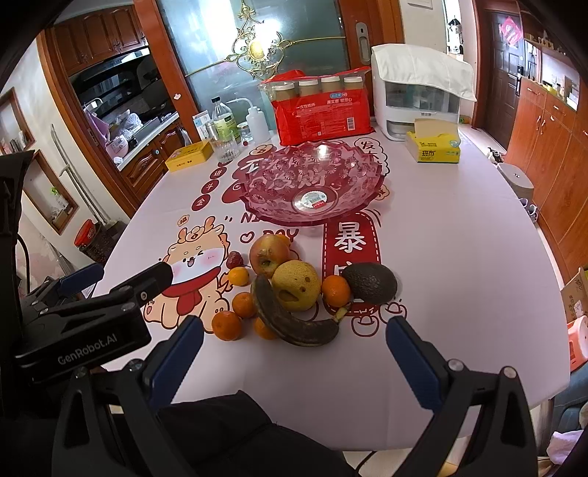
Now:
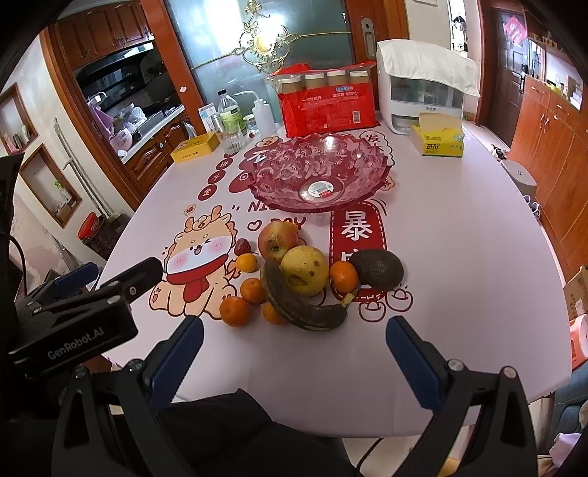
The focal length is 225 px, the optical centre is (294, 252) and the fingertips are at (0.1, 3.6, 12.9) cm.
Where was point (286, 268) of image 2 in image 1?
[277, 283]
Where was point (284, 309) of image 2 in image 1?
[275, 326]
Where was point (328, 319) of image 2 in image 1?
[319, 335]
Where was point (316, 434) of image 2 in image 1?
[314, 441]
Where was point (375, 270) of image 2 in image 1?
[367, 285]
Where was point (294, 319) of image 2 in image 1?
[284, 335]
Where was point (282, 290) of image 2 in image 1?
[272, 306]
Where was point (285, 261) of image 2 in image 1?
[276, 276]
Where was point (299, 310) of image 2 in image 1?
[290, 326]
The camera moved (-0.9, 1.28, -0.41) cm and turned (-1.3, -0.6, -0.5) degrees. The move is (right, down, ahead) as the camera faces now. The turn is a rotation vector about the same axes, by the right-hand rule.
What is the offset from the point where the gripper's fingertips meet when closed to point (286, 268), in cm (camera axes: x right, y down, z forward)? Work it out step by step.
In image 1: (277, 283)
Lens distortion: small
Corrected for the turn = (277, 283) rotated by (1.3, 0.6, 0.5) degrees = (279, 278)
Parallax in y = 278 - 268 = 10 px
Pixels from centre = 278 - 252 = 26 px
Depth = (focal length * move down - pixels from centre * move ahead) / parallax = (225 * 1.28 - 26 * (-0.41)) / 10 = (288 - (-10.66)) / 10 = 298.66 / 10 = 29.9 cm
Right of the camera = (x - centre x) * depth / focal length = (286 - 294) * 29.9 / 225 = -1.1 cm
Down from the camera = (y - centre y) * depth / focal length = (268 - 252) * 29.9 / 225 = 2.1 cm
From the fingertips = (right, down, depth) - fingertips = (-1.1, 2.1, 29.9) - (0.1, 3.6, 12.9) = (-1.2, -1.5, 17.0) cm
Between the fingers? no
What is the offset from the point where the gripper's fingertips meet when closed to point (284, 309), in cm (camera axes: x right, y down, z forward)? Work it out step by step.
In image 1: (275, 326)
Lens distortion: too large to triangulate
Estimated depth: about 26.3 cm
Right of the camera = (x - centre x) * depth / focal length = (284 - 294) * 26.3 / 225 = -1.2 cm
Down from the camera = (y - centre y) * depth / focal length = (309 - 252) * 26.3 / 225 = 6.7 cm
From the fingertips = (right, down, depth) - fingertips = (-1.2, 6.7, 26.3) - (0.1, 3.6, 12.9) = (-1.3, 3.1, 13.4) cm
Between the fingers? no
